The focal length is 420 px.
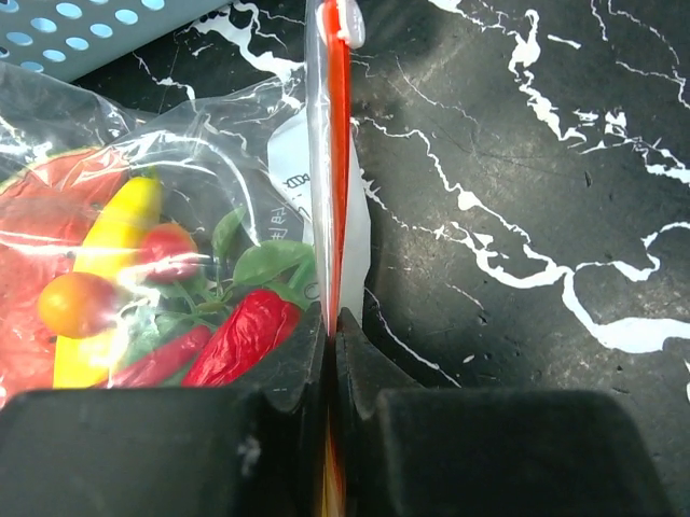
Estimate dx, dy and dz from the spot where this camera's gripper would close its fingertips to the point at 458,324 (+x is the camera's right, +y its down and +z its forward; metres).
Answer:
(0.046, 0.004, 0.004)

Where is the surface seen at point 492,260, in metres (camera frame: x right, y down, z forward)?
(0.055, 0.000, 0.150)

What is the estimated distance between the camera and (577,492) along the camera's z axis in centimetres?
2.9

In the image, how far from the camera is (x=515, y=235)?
148 mm

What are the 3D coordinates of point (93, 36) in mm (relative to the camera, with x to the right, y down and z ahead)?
(-109, -100, 186)

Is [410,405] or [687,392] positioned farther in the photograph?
[687,392]

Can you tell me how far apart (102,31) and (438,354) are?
0.652 ft

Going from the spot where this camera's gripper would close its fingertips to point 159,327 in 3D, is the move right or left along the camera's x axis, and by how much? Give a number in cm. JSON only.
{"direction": "left", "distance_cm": 6.6}

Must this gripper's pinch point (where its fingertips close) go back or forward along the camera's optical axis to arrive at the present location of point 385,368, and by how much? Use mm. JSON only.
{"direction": "back", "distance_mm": 61}

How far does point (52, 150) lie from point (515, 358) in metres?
0.218

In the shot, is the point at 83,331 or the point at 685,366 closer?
the point at 685,366

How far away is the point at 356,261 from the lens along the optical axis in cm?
15.8

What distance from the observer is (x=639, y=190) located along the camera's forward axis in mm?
136

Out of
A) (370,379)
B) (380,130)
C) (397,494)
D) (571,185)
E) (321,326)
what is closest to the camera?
(397,494)

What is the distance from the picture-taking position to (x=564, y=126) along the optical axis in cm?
14.4

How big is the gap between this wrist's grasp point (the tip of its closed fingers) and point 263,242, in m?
0.044

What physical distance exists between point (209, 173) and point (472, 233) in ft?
0.370

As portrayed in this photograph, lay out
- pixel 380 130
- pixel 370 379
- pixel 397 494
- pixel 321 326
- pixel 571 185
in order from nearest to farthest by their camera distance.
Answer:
pixel 397 494, pixel 370 379, pixel 321 326, pixel 571 185, pixel 380 130

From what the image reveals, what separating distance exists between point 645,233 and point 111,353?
0.629ft

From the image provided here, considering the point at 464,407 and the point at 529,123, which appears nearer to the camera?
the point at 464,407

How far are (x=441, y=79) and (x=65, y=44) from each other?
0.546 ft

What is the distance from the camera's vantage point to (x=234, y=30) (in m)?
0.191

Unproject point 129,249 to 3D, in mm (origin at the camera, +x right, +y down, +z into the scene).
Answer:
(-83, -5, 168)

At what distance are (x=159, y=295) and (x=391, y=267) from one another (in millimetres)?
91

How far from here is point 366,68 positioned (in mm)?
169

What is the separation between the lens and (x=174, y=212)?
0.181 metres

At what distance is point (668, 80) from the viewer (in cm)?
13.4
